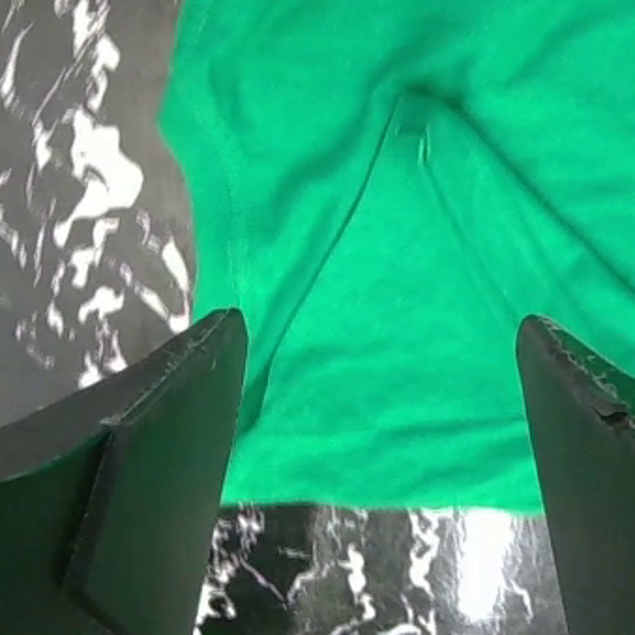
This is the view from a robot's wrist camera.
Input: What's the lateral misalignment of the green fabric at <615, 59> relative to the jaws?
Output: 0.077 meters to the right, roughly.
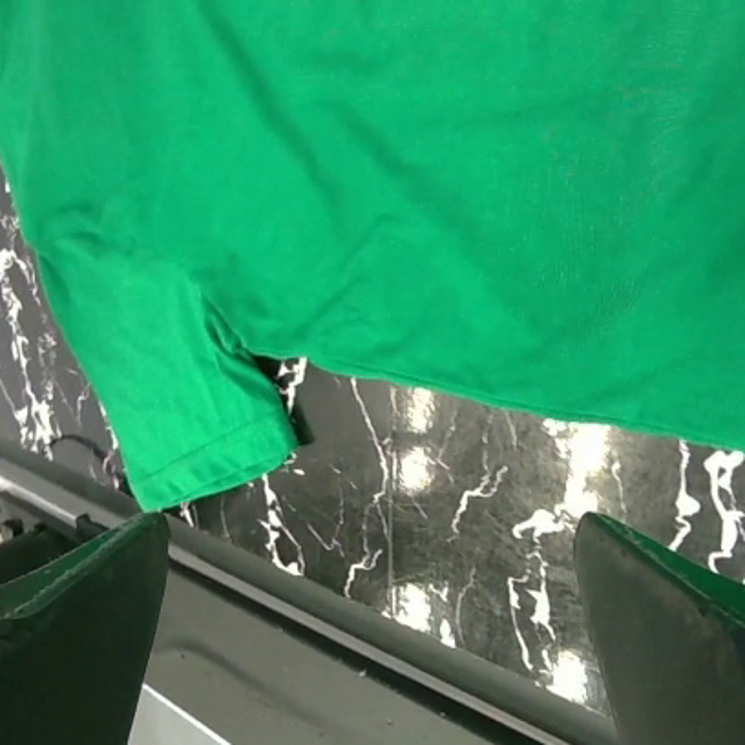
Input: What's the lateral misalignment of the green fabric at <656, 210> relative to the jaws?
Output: 0.088 meters to the right, roughly.
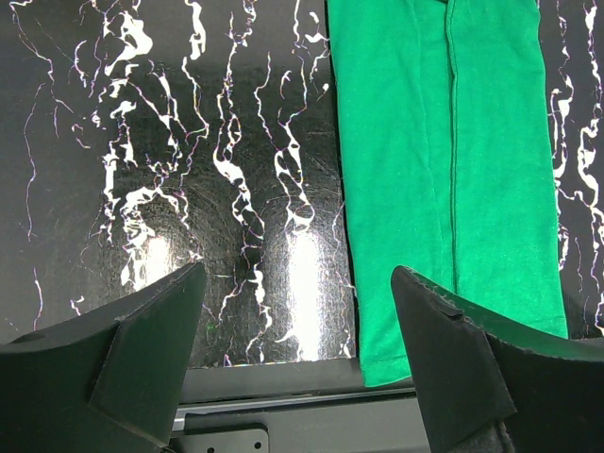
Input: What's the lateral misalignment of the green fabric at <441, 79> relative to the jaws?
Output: 0.138 meters to the right, roughly.
